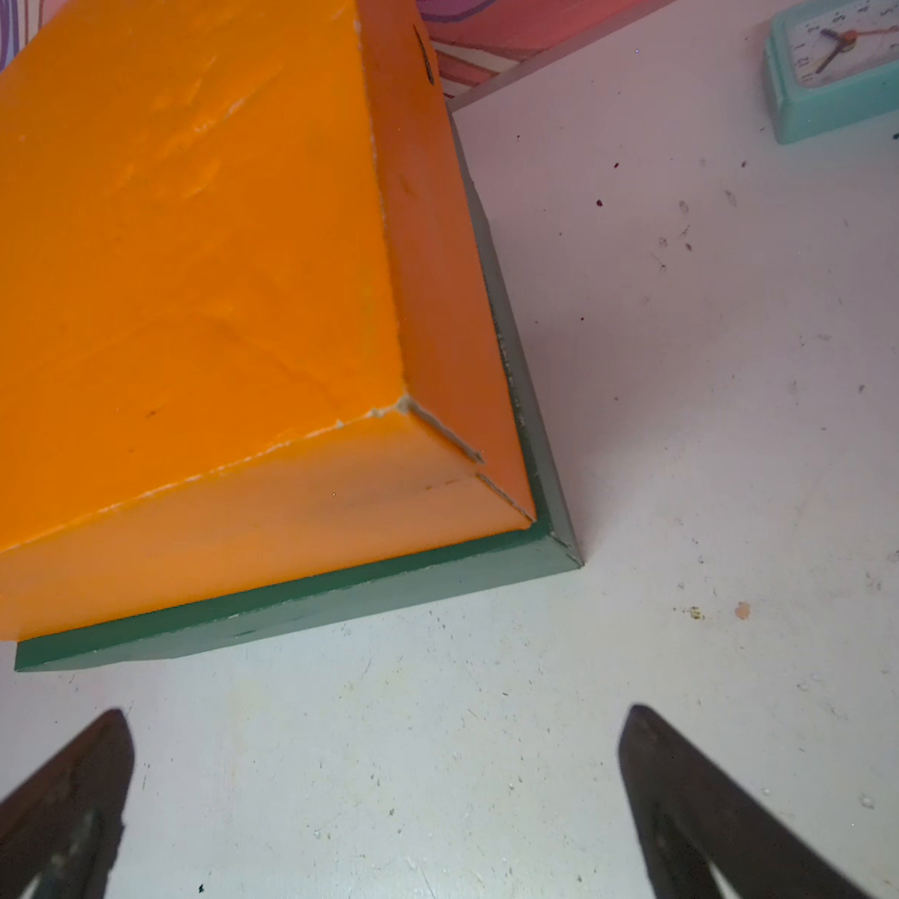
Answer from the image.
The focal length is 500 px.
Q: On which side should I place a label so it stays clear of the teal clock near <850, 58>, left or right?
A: left
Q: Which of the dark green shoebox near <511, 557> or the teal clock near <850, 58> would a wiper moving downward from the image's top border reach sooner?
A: the teal clock
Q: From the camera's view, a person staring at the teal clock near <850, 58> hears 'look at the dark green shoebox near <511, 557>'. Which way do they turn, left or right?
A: left
